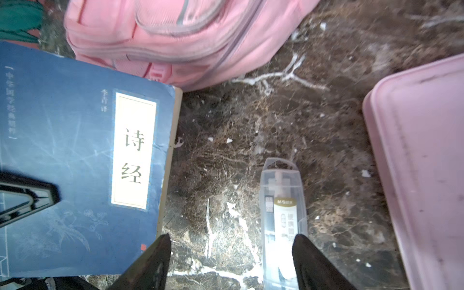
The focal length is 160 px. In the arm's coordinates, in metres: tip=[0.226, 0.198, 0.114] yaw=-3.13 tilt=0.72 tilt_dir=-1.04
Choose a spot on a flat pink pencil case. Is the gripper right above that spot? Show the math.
Flat pink pencil case: at (422, 163)
Where the gripper would land: (261, 211)
Offset right in the picture: about 0.127 m
Offset up in the picture: about 0.044 m
Picture right, in the arm's axes = (cos(yaw), sin(yaw)) = (cos(-3.13), sin(-3.13)) = (-1.000, -0.012)
Picture up, in the arm's axes = (-sin(yaw), cos(yaw)) = (0.012, -1.000)
Move = offset right * picture right + offset up * picture up = 0.127 * (-1.000, -0.012) + 0.044 * (0.012, -1.000) = (-0.126, -0.046) m
New position = tip + move = (0.226, 0.198) + (-0.126, -0.046) = (0.100, 0.152) m
Distance to move = sqrt((-0.126)^2 + (-0.046)^2) = 0.134 m
Lined up (within 0.02 m)? 0.134 >= 0.02, so no
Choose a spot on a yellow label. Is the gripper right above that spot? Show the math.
Yellow label: at (133, 155)
Where the gripper would land: (261, 211)
Offset right in the picture: about -0.086 m
Offset up in the picture: about 0.051 m
Picture right, in the arm's axes = (cos(yaw), sin(yaw)) = (cos(-3.13), sin(-3.13)) = (-1.000, -0.012)
Picture up, in the arm's axes = (-sin(yaw), cos(yaw)) = (0.012, -1.000)
Move = offset right * picture right + offset up * picture up = -0.086 * (-1.000, -0.012) + 0.051 * (0.012, -1.000) = (0.087, -0.050) m
New position = tip + move = (0.226, 0.198) + (0.087, -0.050) = (0.313, 0.148) m
Distance to move = sqrt(0.087^2 + (-0.050)^2) = 0.100 m
Lined up (within 0.02 m)? 0.100 >= 0.02, so no
